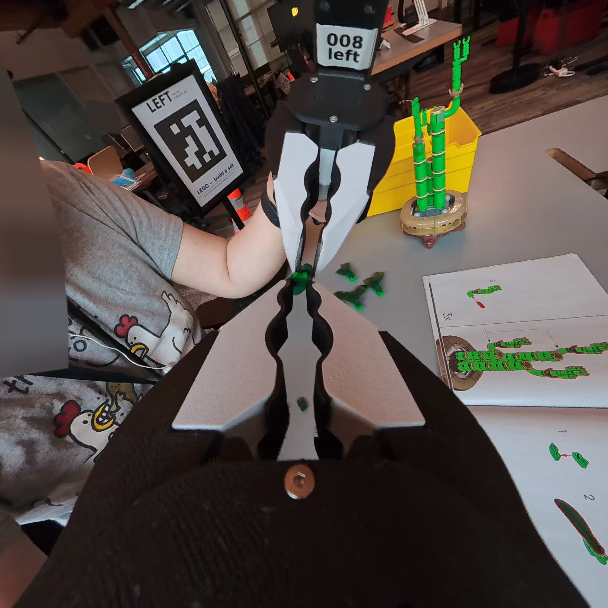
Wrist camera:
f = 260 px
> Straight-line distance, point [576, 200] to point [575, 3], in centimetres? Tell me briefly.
Straight-line distance, point [576, 200] to point [575, 3]: 381.6 cm.
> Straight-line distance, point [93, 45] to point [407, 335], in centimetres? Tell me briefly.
Straight-line distance, point [93, 45] to point [407, 335]: 796.4 cm.
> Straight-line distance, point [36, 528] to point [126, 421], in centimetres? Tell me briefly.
Straight-line distance, point [36, 528] to point [126, 421]: 49.9 cm.
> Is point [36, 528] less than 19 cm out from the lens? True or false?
false
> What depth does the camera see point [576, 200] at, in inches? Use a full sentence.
Measured from the camera, point [576, 200] is 14.9 in away.
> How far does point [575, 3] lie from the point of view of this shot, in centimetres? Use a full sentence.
The z-distance from the camera to point [575, 3] is 231.0 cm.
